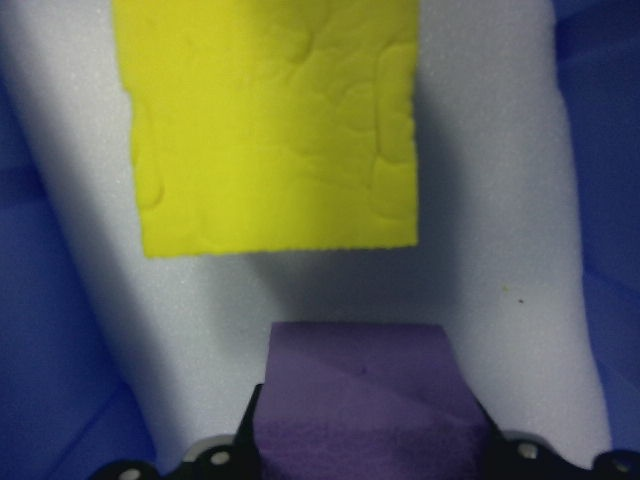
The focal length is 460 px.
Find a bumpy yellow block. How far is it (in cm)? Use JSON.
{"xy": [275, 125], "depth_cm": 9.2}
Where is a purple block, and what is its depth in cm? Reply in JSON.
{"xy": [364, 399], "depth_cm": 11.9}
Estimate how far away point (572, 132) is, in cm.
15.0
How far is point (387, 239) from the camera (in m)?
0.098
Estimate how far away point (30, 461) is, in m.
0.127
